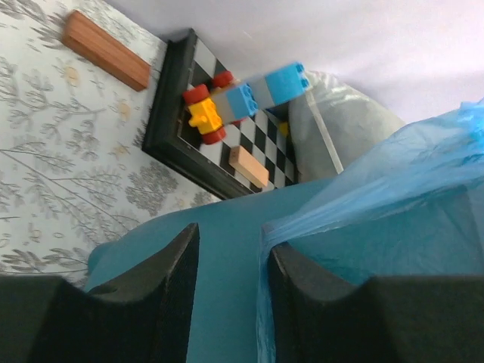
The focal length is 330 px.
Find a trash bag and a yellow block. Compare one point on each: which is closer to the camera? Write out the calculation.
Trash bag: at (406, 217), depth ≈ 12.5 cm
Yellow block: at (206, 120), depth ≈ 33.8 cm
Compare the depths: 12.5 < 33.8
Answer: trash bag
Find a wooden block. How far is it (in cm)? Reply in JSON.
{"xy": [88, 39], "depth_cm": 28.8}
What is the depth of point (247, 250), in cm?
15.7
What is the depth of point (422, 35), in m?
0.426
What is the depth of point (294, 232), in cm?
12.4
